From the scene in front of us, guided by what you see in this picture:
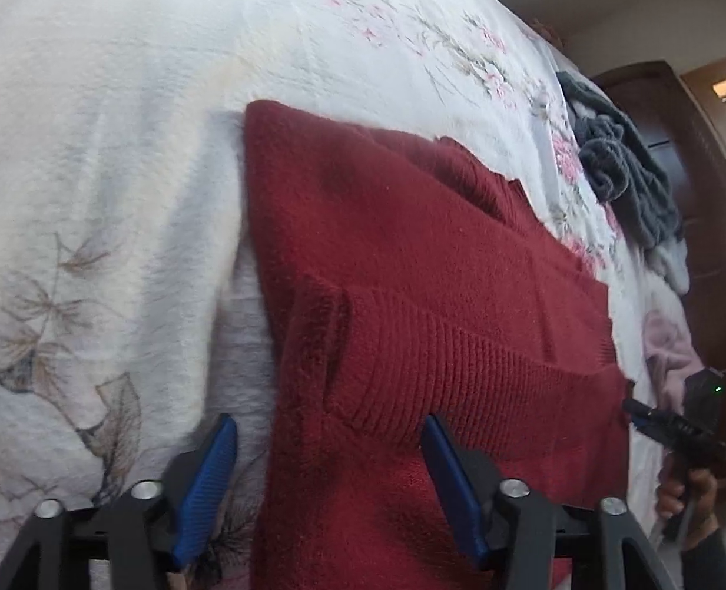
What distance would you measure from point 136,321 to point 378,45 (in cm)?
37.4

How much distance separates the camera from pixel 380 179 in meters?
0.21

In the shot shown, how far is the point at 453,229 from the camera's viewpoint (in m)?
0.24

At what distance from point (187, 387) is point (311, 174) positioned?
0.399 ft

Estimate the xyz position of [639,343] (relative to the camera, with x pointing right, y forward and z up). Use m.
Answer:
(0.585, 0.592, -0.086)

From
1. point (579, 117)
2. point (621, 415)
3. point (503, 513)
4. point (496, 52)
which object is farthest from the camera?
point (579, 117)

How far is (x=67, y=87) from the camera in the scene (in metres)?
0.11

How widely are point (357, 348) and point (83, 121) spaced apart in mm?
165

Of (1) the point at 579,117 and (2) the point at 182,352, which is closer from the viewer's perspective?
(2) the point at 182,352

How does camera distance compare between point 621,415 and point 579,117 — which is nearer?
point 621,415

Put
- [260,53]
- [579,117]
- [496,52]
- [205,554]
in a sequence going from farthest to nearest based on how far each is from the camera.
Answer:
1. [579,117]
2. [496,52]
3. [260,53]
4. [205,554]

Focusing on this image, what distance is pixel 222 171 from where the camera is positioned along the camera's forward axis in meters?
0.15

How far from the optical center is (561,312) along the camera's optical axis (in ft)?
1.09

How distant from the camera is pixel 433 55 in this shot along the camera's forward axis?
40.7 cm

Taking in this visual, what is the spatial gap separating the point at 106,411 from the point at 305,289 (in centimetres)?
8.8

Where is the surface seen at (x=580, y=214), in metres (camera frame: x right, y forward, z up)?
(0.362, 0.511, 0.139)

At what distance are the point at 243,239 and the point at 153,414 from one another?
3.26 inches

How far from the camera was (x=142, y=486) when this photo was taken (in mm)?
67

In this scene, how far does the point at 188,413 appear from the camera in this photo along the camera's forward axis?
0.371 feet

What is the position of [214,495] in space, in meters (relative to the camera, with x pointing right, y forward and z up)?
(-0.041, 0.084, -0.056)

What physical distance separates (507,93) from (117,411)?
2.218 feet

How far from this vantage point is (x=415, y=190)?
0.23 meters

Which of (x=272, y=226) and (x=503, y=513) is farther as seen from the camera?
(x=272, y=226)
